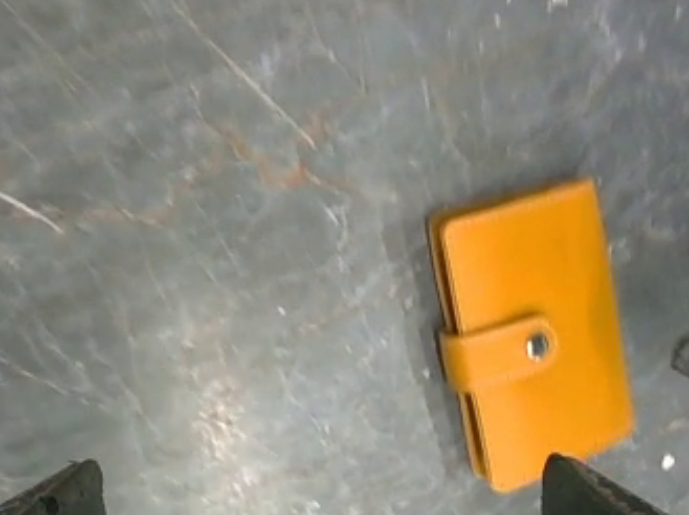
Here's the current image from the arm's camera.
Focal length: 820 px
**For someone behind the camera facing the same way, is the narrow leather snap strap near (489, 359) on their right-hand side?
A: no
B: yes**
B: yes

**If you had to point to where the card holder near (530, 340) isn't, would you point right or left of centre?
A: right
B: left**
B: left

